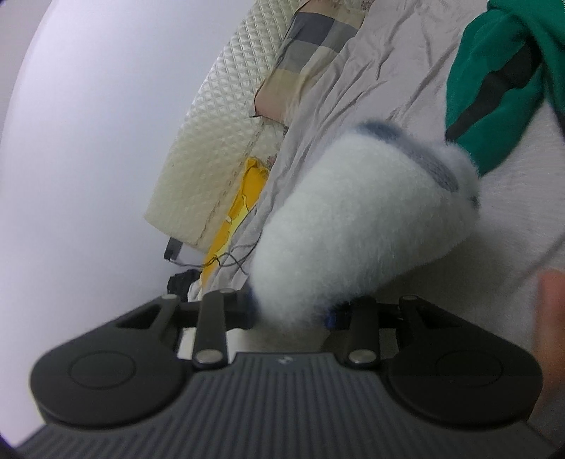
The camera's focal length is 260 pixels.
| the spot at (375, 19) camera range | 68.7 centimetres |
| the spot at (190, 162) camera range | 122.7 centimetres |
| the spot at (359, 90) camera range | 61.3 centimetres |
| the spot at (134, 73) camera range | 106.3 centimetres |
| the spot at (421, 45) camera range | 40.5 centimetres |
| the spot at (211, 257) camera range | 121.2 centimetres |
